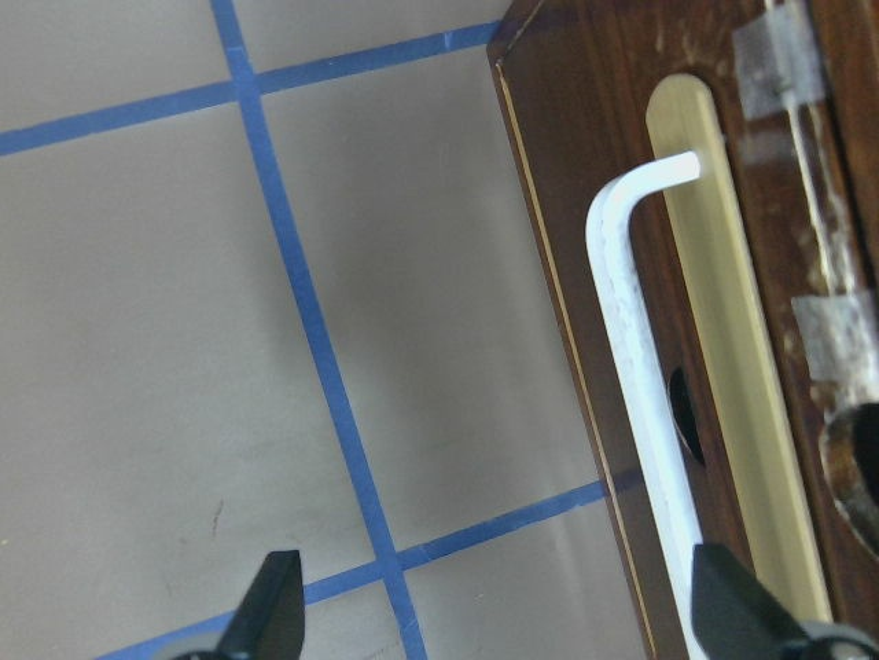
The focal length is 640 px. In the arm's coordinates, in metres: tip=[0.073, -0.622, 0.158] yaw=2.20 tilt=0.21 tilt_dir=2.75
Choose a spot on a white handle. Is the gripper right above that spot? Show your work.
White handle: pixel (609, 246)
Where the gripper would land: (412, 447)
Error right in the picture ≈ 0.035 m
Error up in the picture ≈ 0.079 m
Picture right, in the arm's axes = (cos(yaw), sin(yaw)) = (cos(2.20), sin(2.20)) = (-0.589, 0.808)
Picture up, in the arm's axes = (-sin(yaw), cos(yaw)) = (-0.808, -0.589)
Move = error right × picture right + error up × picture up = 0.035 × (-0.589, 0.808) + 0.079 × (-0.808, -0.589) = (-0.084, -0.018) m
Target = tip + move = (0.073, -0.622) + (-0.084, -0.018) = (-0.011, -0.640) m
Distance to move = √((-0.084)² + (-0.018)²) = 0.086 m
Lined up (within 0.02 m)? 0.086 ≥ 0.02, so no
